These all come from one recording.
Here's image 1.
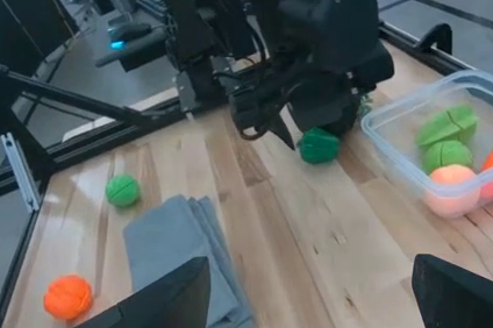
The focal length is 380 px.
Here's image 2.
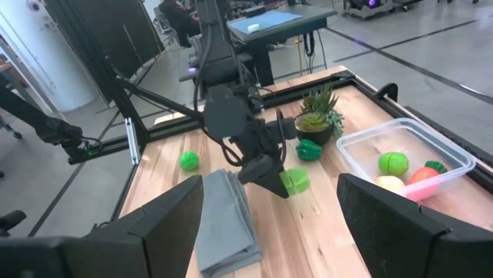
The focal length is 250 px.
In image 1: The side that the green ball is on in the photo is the left.
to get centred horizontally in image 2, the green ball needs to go left.
